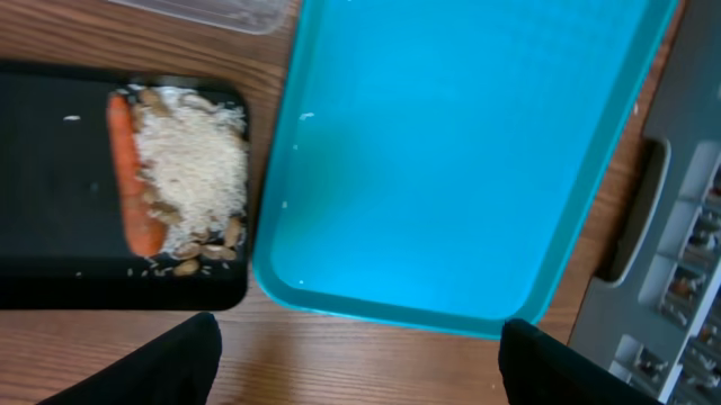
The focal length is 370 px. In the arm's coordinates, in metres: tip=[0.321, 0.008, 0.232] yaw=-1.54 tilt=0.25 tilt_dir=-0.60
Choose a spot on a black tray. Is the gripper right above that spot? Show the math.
Black tray: at (69, 259)
Spot straight below the gripper: (320, 173)
Gap right in the picture ≈ -0.218 m
Gap up in the picture ≈ -0.072 m
Picture right, in the arm's axes = (cos(yaw), sin(yaw)) = (cos(-1.54), sin(-1.54)) = (0.031, -1.000)
Picture up, in the arm's axes = (-sin(yaw), cos(yaw)) = (1.000, 0.031)
Move = gap right × picture right + gap up × picture up = -0.218 × (0.031, -1.000) + (-0.072) × (1.000, 0.031) = (-0.079, 0.216) m
Goal = tip + move = (0.321, 0.008) + (-0.079, 0.216) = (0.242, 0.224) m
Length of the move = √((-0.079)² + 0.216²) = 0.230 m
Lined up (within 0.02 m)? 0.230 ≥ 0.02, so no
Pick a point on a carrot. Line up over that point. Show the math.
Carrot: at (147, 231)
Spot straight below the gripper: (320, 173)
Gap right in the picture ≈ -0.139 m
Gap up in the picture ≈ -0.040 m
Picture right, in the arm's axes = (cos(yaw), sin(yaw)) = (cos(-1.54), sin(-1.54)) = (0.031, -1.000)
Picture up, in the arm's axes = (-sin(yaw), cos(yaw)) = (1.000, 0.031)
Move = gap right × picture right + gap up × picture up = -0.139 × (0.031, -1.000) + (-0.040) × (1.000, 0.031) = (-0.044, 0.138) m
Goal = tip + move = (0.321, 0.008) + (-0.044, 0.138) = (0.277, 0.146) m
Length of the move = √((-0.044)² + 0.138²) = 0.145 m
Lined up already (within 0.02 m)? 0.145 ≥ 0.02, so no
